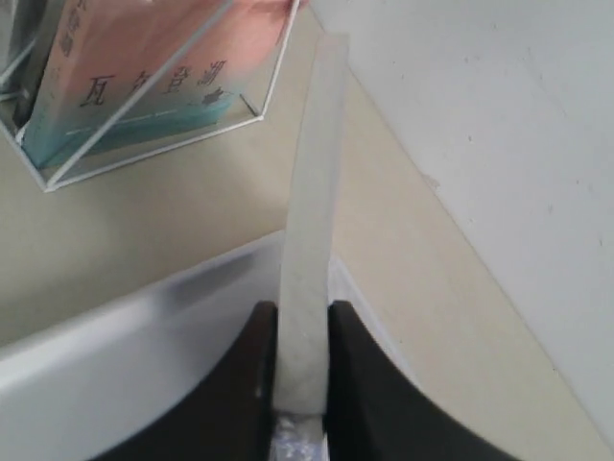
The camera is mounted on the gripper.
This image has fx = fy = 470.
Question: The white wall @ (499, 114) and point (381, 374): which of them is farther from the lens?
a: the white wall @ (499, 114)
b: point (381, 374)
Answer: a

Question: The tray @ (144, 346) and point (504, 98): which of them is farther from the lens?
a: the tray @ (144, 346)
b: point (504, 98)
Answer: b

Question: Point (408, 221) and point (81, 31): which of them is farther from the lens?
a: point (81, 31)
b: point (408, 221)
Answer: b

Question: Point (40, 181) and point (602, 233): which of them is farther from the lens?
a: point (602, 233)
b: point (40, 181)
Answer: a

